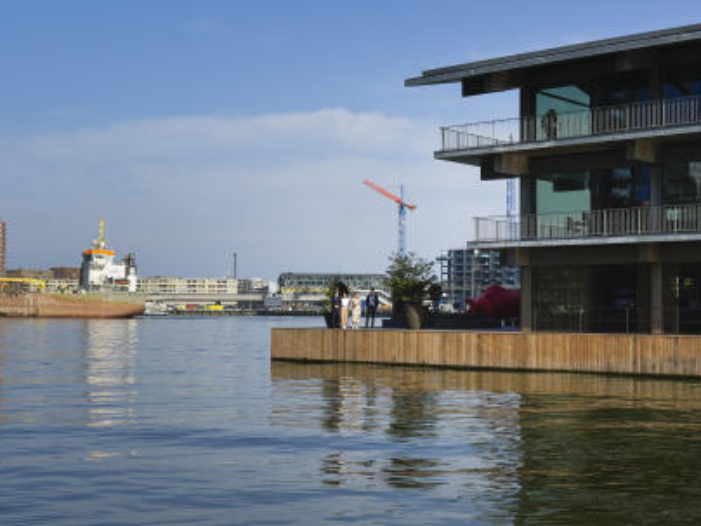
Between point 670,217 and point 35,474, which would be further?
point 670,217

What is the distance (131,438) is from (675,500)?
923cm

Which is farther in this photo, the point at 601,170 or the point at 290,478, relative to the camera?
the point at 601,170

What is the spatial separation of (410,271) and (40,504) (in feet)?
148

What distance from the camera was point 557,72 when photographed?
135 feet

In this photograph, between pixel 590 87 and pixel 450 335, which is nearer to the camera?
pixel 450 335

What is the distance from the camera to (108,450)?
15135 millimetres

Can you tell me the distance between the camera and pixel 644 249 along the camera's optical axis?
3738cm

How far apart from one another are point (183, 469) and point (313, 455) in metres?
2.08

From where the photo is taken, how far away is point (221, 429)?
18.1 metres

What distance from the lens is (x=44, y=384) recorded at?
2901cm

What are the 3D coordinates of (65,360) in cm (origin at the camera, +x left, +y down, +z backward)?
(1184, 406, -4280)

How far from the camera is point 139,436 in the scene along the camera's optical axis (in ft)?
55.5

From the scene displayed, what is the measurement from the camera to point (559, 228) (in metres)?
39.9

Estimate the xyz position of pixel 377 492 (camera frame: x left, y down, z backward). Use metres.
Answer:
(-0.31, 2.60, -11.49)

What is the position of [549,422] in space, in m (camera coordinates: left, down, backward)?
(-3.67, 2.95, -18.60)

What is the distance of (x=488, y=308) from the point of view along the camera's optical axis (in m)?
47.4

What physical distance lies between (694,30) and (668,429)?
21.6 meters

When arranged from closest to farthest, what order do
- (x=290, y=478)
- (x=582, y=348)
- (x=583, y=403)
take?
(x=290, y=478) → (x=583, y=403) → (x=582, y=348)

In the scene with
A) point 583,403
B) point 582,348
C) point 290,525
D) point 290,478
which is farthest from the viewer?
point 582,348

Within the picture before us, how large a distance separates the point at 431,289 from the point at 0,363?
23000mm

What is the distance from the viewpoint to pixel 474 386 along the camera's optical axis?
91.6 feet

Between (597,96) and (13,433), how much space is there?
95.6 feet
